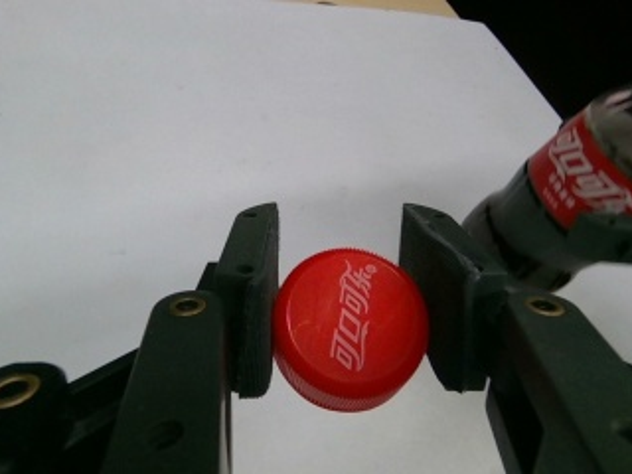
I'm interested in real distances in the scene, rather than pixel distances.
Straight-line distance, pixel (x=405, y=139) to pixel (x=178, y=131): 7.9 inches.
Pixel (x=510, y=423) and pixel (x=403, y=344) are 0.9 inches apart.
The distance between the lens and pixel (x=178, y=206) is 10.2 inches.
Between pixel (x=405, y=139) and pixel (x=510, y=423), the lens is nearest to pixel (x=510, y=423).
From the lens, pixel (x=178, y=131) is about 11.2 inches away.
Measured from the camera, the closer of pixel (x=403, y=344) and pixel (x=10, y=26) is pixel (x=403, y=344).
